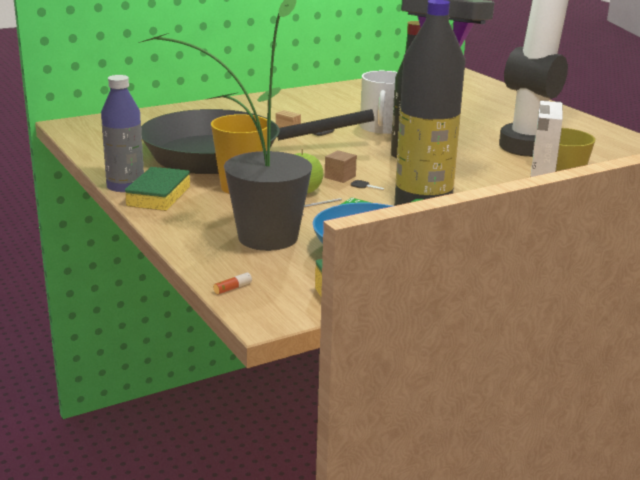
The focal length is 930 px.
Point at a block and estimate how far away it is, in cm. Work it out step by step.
Pixel: (340, 166)
Opposite edges: (325, 165), (355, 167)
Apparent span = sqrt((355 - 325)^2 + (167 - 165)^2) = 30 px
True span: about 4.9 cm
Distance = focal length * true span / apparent span = 930 * 4.9 / 30 = 151.9 cm
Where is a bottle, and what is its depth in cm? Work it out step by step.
Pixel: (430, 110)
Opposite edges: (401, 101), (460, 105)
Apparent span = sqrt((460 - 401)^2 + (105 - 101)^2) = 59 px
True span: about 8.4 cm
Distance = focal length * true span / apparent span = 930 * 8.4 / 59 = 132.4 cm
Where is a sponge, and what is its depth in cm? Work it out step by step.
Pixel: (157, 188)
Opposite edges: (129, 185), (184, 191)
Apparent span = sqrt((184 - 129)^2 + (191 - 185)^2) = 55 px
True span: about 8.5 cm
Distance = focal length * true span / apparent span = 930 * 8.5 / 55 = 143.7 cm
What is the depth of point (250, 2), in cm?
187.9
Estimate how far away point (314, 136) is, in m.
1.715
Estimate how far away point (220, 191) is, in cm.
146.1
